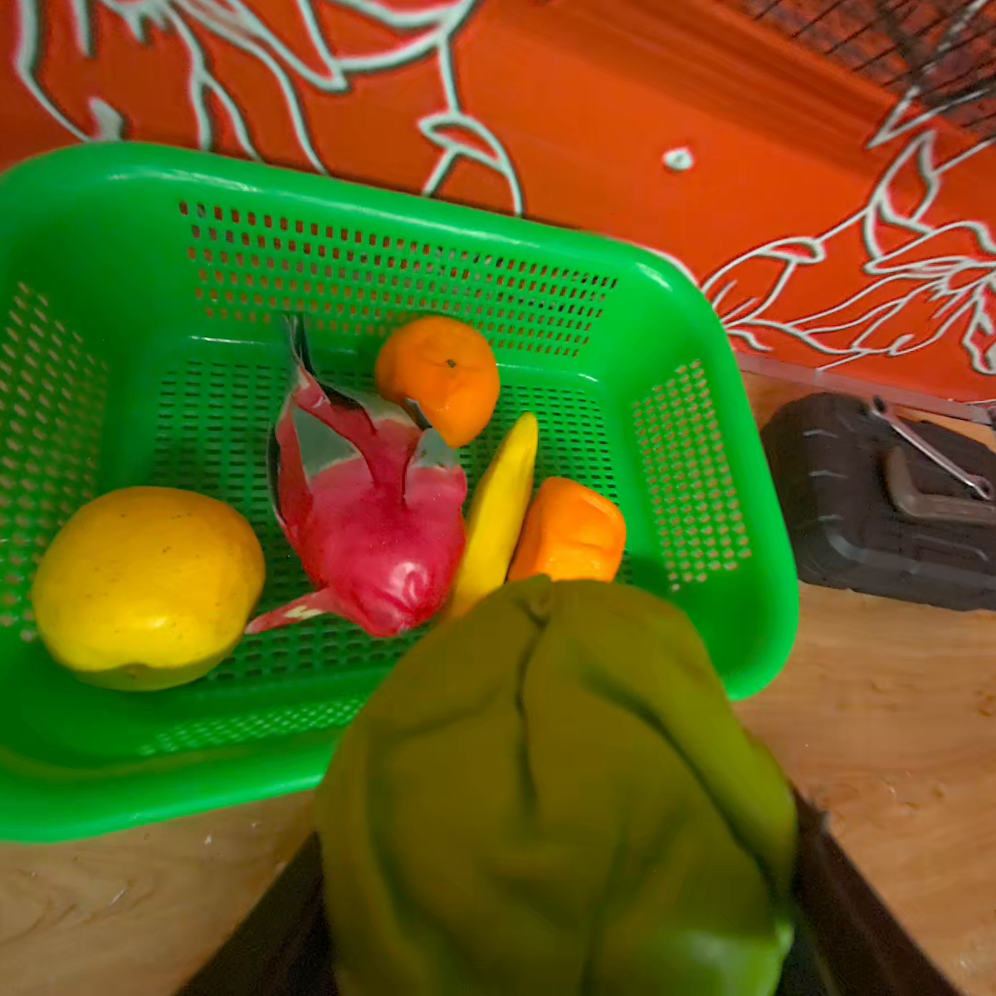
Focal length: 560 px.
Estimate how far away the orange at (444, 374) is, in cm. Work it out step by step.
Real size: about 7.0 cm
Edges: (392, 336), (493, 410)
Size in pixels = sqrt((493 - 392)^2 + (410 - 336)^2) = 125 px
Depth = focal length * real size / size in pixels = 560 * 7.0 / 125 = 31.4 cm
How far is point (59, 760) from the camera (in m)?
0.183
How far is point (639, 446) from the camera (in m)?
0.410
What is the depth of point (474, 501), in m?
0.330
